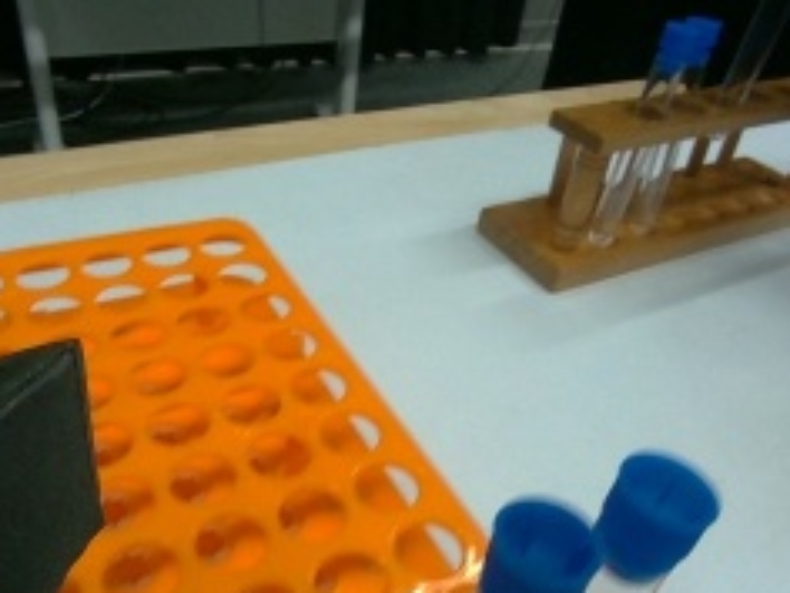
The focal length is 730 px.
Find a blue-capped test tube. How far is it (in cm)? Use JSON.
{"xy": [543, 551], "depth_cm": 11.0}
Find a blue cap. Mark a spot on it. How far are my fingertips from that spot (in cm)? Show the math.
Where the fingertips would meet: pixel (440, 391), depth: about 11.4 cm
Blue cap: pixel (661, 500), depth: about 11.6 cm
Forward = object depth - fingertip depth = 11.6 - 11.4 = 0.2 cm
Right of the fingertips: about 3.6 cm
Down from the fingertips: about 1.8 cm
Straight-line distance = sqrt(forward^2 + right^2 + down^2) = sqrt(0.2^2 + 3.6^2 + 1.8^2) = 4.0 cm
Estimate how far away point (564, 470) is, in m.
0.28
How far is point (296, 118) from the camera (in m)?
2.05
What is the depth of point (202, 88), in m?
2.15
